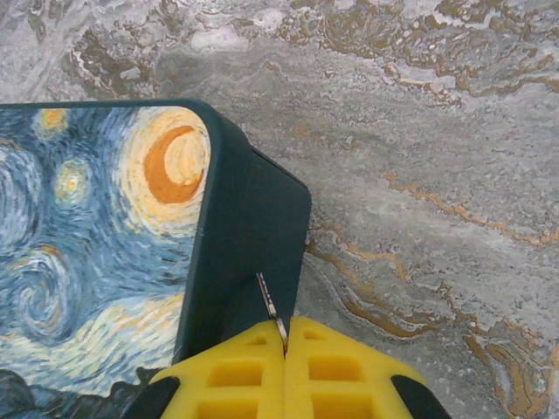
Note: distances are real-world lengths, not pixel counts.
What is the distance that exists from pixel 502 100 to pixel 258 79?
4.16 inches

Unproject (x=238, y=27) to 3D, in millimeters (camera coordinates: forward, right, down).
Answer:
(179, -22, -96)

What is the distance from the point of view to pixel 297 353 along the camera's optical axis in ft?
0.238

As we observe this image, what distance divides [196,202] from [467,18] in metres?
0.132

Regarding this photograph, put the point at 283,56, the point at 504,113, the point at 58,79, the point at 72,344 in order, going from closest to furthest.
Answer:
the point at 72,344 → the point at 504,113 → the point at 283,56 → the point at 58,79

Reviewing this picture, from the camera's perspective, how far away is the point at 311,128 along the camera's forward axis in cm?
15.3

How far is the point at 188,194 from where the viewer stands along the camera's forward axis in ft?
0.263

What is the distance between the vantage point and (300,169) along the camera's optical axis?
152 mm

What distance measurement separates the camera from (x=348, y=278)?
137 mm

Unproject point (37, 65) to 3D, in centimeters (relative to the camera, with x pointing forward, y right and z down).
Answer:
(24.8, -17.9, -10.5)

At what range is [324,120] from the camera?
0.152 metres

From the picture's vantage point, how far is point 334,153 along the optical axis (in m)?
0.147

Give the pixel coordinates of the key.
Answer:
[272,305]

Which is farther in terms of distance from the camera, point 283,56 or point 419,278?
point 283,56

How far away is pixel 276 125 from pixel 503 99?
92 mm

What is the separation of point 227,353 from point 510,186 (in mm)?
111

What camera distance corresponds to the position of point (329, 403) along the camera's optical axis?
5.9 cm

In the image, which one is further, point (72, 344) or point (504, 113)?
point (504, 113)
